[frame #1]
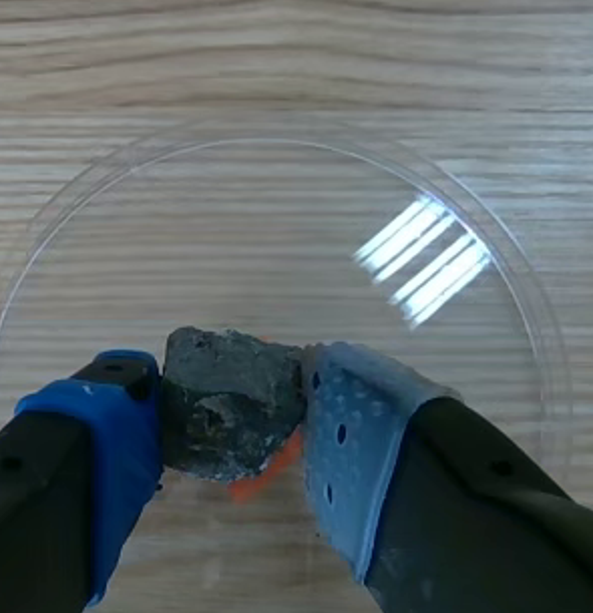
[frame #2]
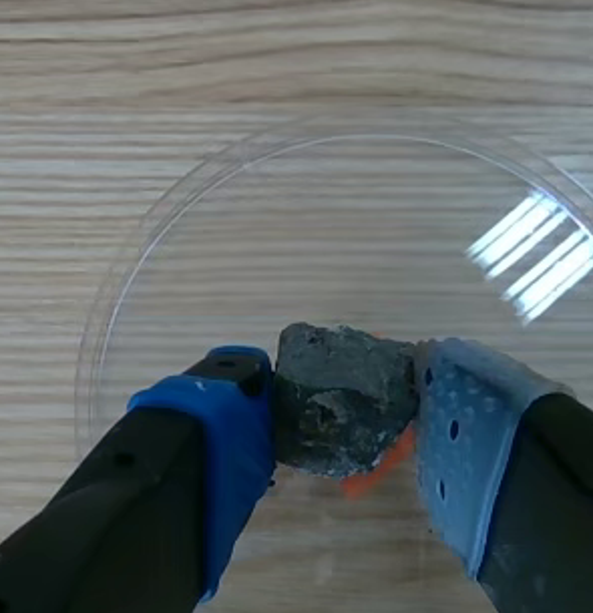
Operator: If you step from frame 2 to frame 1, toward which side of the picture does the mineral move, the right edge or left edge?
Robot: left edge
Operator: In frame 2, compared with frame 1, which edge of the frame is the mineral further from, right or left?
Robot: left
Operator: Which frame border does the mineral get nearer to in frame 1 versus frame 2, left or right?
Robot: left
